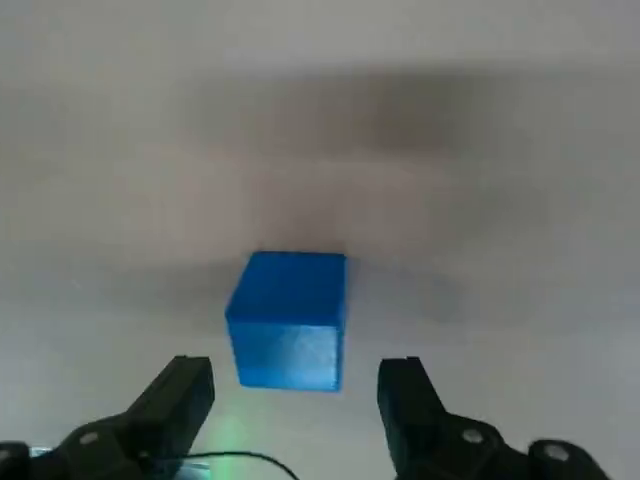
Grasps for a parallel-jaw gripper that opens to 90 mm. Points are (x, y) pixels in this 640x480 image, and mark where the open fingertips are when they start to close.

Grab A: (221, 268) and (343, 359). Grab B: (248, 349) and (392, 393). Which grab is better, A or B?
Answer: A

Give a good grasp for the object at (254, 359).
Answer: [[223, 306], [372, 297]]

